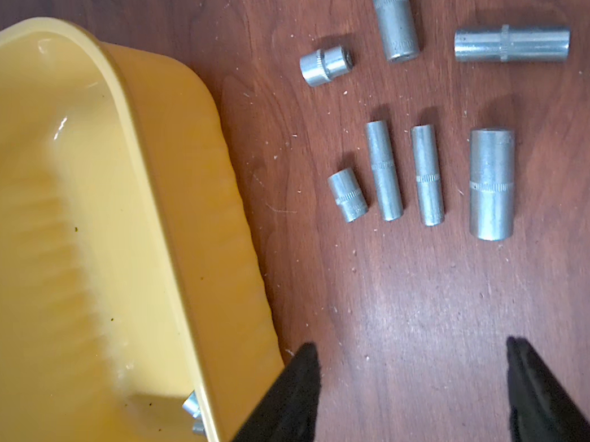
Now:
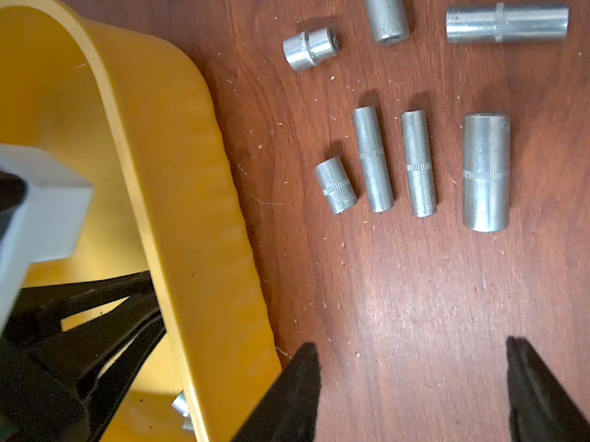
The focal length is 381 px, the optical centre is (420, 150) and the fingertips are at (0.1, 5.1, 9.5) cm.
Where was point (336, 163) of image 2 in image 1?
[348, 174]
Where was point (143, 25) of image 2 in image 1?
[163, 42]
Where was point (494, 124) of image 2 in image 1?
[499, 138]
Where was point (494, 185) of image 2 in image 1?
[499, 196]
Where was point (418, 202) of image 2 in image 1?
[427, 211]
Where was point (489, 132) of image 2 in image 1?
[495, 146]
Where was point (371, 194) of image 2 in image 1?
[382, 203]
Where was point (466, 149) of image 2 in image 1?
[473, 161]
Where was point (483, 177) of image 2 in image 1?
[489, 189]
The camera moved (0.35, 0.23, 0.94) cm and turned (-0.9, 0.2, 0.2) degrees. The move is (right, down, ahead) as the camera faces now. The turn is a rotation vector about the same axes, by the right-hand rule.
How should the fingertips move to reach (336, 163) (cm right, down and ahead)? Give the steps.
In image 1: (348, 174)
Lens distortion: small
Corrected for the turn = (348, 174) rotated by (0.9, -0.2, -0.2) degrees = (347, 168)
Parallax in x = 347 - 336 = 11 px
Pixels from centre = 347 - 420 = -73 px
Depth = (focal length * move right - pixels from centre * move ahead) / parallax = (381 * 0.35 - (-73) * 0.94) / 11 = (133.35 - (-68.62)) / 11 = 201.97 / 11 = 18.4 cm
Right of the camera = (x - centre x) * depth / focal length = (336 - 420) * 18.4 / 381 = -4.1 cm
Down from the camera = (y - centre y) * depth / focal length = (163 - 150) * 18.4 / 381 = 0.6 cm
Offset = (right, down, depth) - fingertips = (-4.1, 0.6, 18.4) - (0.1, 5.1, 9.5) = (-4.2, -4.5, 8.9) cm
Would closing now pinch that exact spot? no
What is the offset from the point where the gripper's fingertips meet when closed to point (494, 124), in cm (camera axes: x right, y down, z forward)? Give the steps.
In image 1: (499, 138)
Lens distortion: small
Corrected for the turn = (499, 138) rotated by (0.9, -0.2, -0.2) degrees = (498, 132)
Parallax in y = 132 - 124 = 8 px, too small to triangulate
Depth: about 15.0 cm
Right of the camera = (x - centre x) * depth / focal length = (494 - 420) * 15.0 / 381 = 2.9 cm
Down from the camera = (y - centre y) * depth / focal length = (124 - 150) * 15.0 / 381 = -1.0 cm
Offset = (right, down, depth) - fingertips = (2.9, -1.0, 15.0) - (0.1, 5.1, 9.5) = (2.8, -6.1, 5.5) cm
Would closing now pinch that exact spot? no
